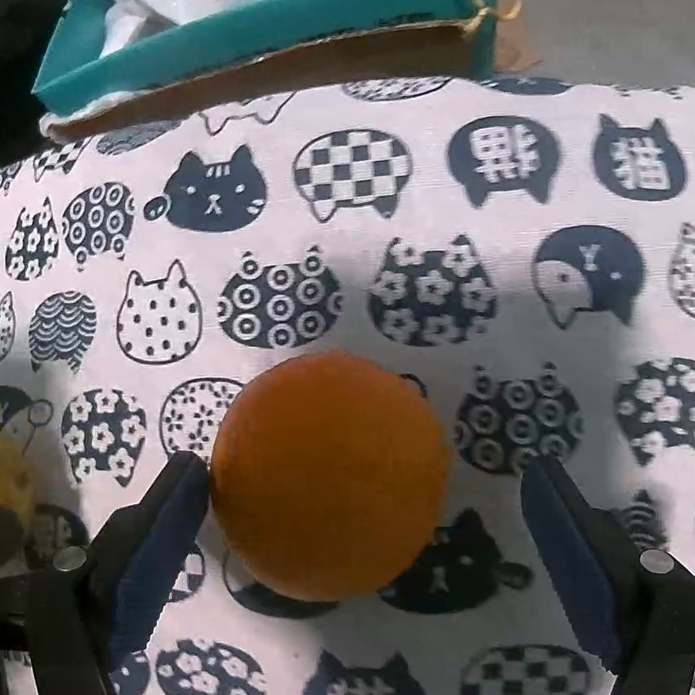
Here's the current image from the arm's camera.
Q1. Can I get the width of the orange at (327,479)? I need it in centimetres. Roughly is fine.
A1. 6 centimetres

